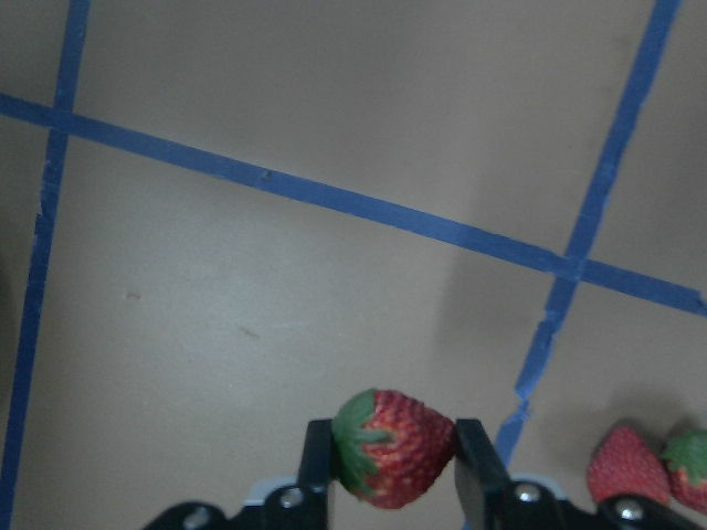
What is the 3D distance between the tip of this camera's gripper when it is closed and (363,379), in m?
0.079

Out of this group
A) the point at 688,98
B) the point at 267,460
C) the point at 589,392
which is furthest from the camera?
the point at 267,460

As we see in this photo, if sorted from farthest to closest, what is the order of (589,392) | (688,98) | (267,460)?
1. (267,460)
2. (589,392)
3. (688,98)

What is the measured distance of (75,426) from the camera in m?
0.264

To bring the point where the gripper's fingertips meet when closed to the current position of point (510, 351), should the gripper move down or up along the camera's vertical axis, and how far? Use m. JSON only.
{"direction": "up", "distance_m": 0.020}

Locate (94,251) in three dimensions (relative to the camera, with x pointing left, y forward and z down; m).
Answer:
(0.124, 0.244, -0.008)

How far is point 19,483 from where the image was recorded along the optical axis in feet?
0.903

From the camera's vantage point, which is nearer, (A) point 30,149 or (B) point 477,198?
(B) point 477,198

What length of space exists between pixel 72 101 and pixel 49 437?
0.563ft

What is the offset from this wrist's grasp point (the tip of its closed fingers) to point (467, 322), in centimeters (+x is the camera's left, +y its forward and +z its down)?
(-3.8, 6.7, -3.3)

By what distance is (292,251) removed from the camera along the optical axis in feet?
0.760

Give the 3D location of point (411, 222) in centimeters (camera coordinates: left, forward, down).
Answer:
(-2.4, 22.3, -1.9)

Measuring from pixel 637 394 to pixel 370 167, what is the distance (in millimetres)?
153

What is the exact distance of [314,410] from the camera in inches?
9.64

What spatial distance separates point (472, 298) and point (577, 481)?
0.325 feet

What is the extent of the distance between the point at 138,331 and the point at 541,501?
20.2 centimetres

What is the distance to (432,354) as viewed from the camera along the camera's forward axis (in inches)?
9.15

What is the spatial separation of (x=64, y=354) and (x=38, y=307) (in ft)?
0.088

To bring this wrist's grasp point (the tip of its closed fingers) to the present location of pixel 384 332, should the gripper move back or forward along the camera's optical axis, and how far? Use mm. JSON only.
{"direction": "forward", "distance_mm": 73}

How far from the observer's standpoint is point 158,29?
0.222 m

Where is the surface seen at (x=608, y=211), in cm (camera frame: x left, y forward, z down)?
(-10.5, 21.2, -2.3)

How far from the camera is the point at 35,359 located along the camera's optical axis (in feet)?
0.852

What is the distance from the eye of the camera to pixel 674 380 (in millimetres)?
221

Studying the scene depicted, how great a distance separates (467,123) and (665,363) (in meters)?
0.134

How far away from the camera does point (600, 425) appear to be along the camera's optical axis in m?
0.229

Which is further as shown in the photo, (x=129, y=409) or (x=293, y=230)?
(x=129, y=409)
